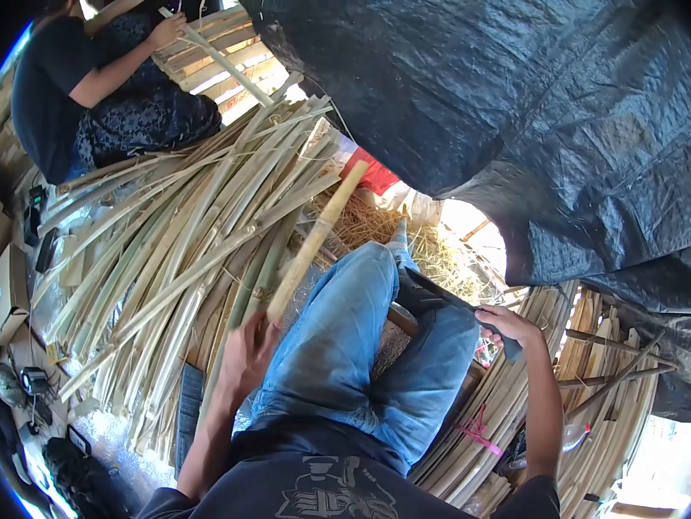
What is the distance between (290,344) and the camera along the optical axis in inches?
19.93

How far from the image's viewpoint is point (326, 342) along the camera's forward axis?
0.473m

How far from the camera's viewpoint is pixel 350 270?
0.573m

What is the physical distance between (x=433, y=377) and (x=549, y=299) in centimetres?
46.1

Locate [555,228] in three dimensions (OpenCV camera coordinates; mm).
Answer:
(604, -97, 587)

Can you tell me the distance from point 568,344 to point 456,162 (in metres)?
0.794

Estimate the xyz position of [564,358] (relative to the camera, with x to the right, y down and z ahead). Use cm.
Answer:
(80.4, 35.8, 67.7)

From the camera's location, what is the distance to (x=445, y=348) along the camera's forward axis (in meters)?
0.548

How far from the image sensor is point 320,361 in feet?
1.467

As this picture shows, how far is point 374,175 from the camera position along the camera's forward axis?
37.31 inches

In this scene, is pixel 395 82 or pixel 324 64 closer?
pixel 395 82

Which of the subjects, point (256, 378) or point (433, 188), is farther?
point (433, 188)

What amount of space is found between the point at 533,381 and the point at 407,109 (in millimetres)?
668

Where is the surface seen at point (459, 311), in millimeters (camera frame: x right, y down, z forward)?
(286, 131, 617)

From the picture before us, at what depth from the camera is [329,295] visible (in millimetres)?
540

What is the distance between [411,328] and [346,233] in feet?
1.907

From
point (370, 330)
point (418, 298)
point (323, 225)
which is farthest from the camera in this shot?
point (418, 298)

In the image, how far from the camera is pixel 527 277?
0.684 meters

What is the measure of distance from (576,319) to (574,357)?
16.5cm

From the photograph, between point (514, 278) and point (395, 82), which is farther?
point (514, 278)

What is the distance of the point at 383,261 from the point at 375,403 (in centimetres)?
30.6

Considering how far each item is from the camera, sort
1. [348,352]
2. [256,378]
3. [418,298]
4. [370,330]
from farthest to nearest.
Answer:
[418,298], [370,330], [348,352], [256,378]

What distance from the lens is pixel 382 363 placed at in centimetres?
61.7
